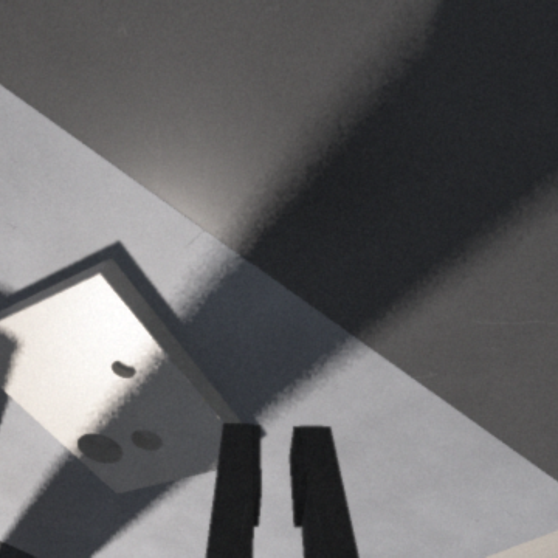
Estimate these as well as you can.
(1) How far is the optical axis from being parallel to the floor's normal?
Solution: About 34 deg.
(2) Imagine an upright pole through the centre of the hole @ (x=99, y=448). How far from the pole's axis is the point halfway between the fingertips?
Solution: About 12.8 centimeters.
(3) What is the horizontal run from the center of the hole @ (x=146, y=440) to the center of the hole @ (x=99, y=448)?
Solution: About 2.8 centimeters.
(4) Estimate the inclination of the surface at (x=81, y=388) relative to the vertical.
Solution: About 90 deg.
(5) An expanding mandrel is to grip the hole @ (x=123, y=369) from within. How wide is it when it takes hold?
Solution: About 1.1 centimeters.
